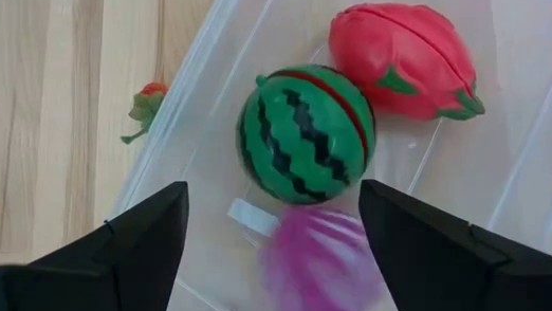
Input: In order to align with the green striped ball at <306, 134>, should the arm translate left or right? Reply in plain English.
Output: For alignment with the green striped ball at <306, 134>, the direction of travel is right.
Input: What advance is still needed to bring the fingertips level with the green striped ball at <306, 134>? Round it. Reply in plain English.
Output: The approach-axis offset between the TCP and the green striped ball at <306, 134> is 3 cm.
